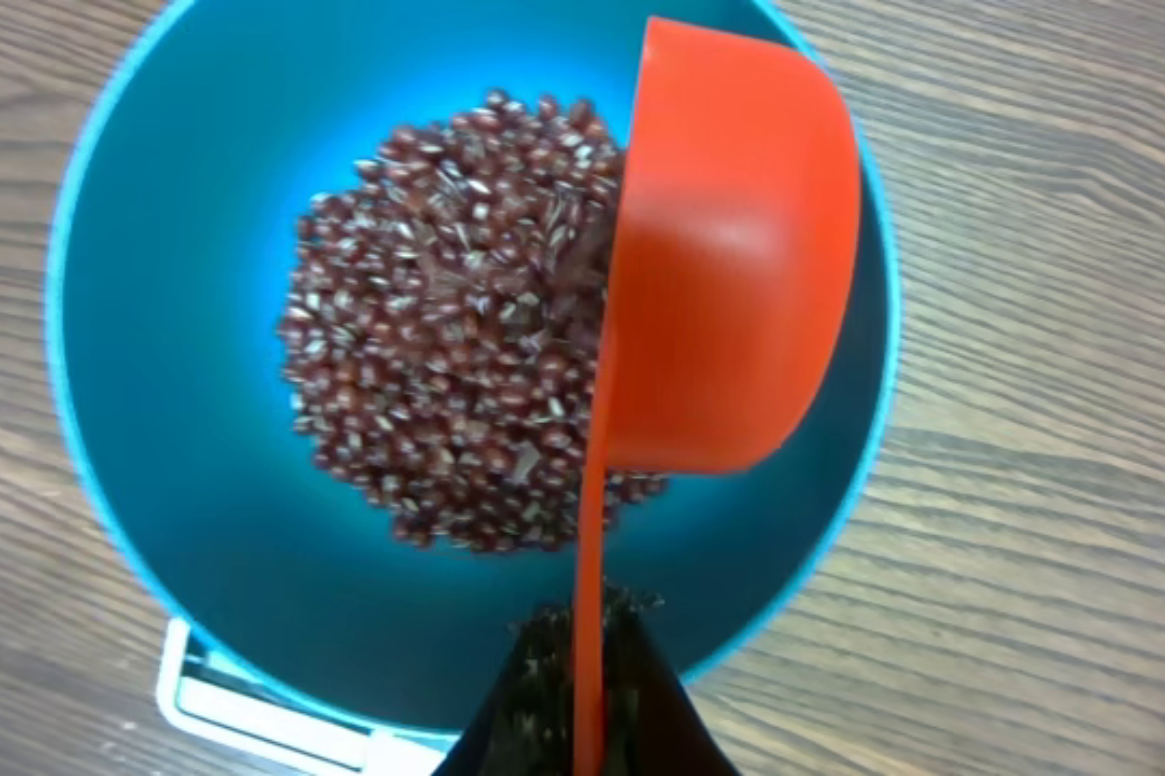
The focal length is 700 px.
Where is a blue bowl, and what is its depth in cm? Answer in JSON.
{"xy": [124, 518], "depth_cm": 14.0}
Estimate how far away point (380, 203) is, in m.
0.19
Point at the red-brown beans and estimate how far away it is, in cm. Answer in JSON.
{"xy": [436, 378], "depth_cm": 18.3}
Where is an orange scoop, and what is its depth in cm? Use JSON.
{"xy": [728, 281], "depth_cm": 9.5}
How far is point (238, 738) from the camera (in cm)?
23.0
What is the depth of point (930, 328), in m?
0.23
